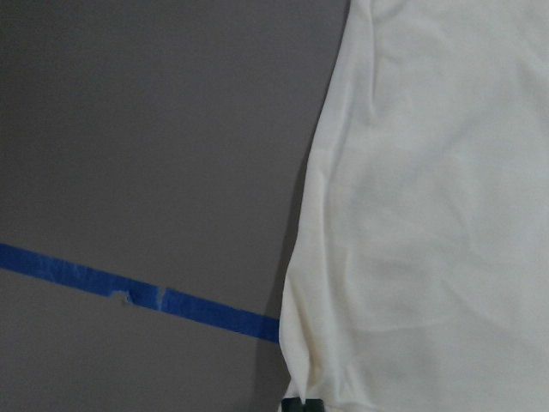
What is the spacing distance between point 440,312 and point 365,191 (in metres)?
0.07

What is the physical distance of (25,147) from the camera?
0.16m

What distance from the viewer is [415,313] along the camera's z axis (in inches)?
7.24

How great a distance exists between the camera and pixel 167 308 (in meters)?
0.17

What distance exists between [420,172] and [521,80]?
2.50 inches

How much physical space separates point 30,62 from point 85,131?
3.5 centimetres

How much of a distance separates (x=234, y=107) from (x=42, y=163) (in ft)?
0.27

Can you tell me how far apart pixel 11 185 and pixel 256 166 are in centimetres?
10.1

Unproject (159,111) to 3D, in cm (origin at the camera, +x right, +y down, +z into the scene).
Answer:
(-4.8, -4.0, 16.6)

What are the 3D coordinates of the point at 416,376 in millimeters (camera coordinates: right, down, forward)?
(66, 79, 187)

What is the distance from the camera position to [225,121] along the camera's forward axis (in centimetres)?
16.8

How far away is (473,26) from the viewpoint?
7.03 inches

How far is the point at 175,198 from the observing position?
16.9 centimetres

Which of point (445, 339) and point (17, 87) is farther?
point (445, 339)

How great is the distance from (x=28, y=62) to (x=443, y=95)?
176 mm

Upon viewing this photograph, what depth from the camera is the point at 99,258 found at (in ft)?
0.55

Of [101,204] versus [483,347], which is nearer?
[101,204]

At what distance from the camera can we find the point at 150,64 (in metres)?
0.17

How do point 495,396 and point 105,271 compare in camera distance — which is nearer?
point 105,271

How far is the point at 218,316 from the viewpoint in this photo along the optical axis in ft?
0.57

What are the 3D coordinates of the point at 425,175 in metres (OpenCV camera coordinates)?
(0.068, -0.015, 0.180)
